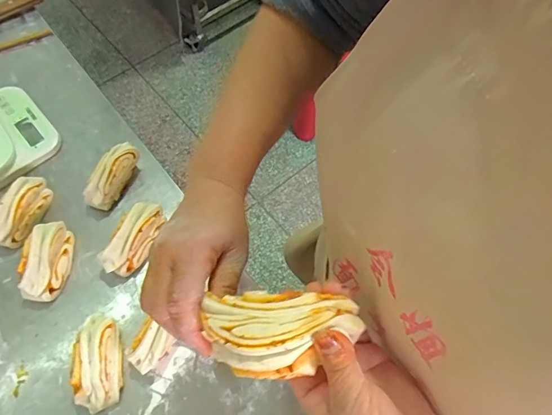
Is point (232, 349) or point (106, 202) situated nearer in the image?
point (232, 349)

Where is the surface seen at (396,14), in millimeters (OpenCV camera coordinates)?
(61, -97, 212)

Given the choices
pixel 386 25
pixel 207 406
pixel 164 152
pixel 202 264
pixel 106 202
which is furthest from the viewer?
pixel 164 152

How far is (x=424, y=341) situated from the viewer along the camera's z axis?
243 mm

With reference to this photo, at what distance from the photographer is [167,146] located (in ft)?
5.057

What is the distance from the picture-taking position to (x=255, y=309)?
10.81 inches

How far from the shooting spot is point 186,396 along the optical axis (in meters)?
0.491

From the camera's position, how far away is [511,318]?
185 mm

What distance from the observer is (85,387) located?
461 millimetres

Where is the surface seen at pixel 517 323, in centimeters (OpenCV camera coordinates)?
(10.5, 5.0, 18.3)

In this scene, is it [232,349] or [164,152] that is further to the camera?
[164,152]

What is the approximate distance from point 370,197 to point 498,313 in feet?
0.318

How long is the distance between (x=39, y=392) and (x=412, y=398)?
0.429 metres

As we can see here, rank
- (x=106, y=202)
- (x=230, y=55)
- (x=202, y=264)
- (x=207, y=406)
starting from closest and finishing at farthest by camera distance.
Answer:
(x=202, y=264), (x=207, y=406), (x=106, y=202), (x=230, y=55)

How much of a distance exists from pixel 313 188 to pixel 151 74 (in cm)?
81.2

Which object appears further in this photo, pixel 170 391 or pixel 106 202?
pixel 106 202

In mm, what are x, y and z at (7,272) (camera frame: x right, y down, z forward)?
(-349, 84, 545)

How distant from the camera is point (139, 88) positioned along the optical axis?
1.643 m

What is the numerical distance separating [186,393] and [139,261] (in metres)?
0.171

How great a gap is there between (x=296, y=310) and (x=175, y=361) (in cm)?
29.7

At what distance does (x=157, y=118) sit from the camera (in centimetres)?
158.9

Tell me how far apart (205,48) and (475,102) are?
1.698 metres

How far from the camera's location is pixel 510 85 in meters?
0.173
